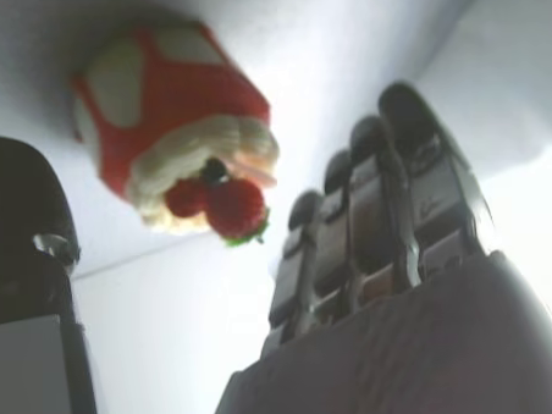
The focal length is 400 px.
Depth estimate for pixel [83, 299], please.
=> around 246 mm
Depth estimate for pixel [429, 90], please.
=> around 286 mm
Depth estimate for pixel [243, 340], please.
=> around 258 mm
Depth estimate for pixel [431, 93], please.
=> around 285 mm
Could you work out the distance between pixel [429, 90] and pixel [243, 340]?
=> around 214 mm
Measure how far pixel [431, 93] and pixel [83, 299] are from each other.
=> around 265 mm
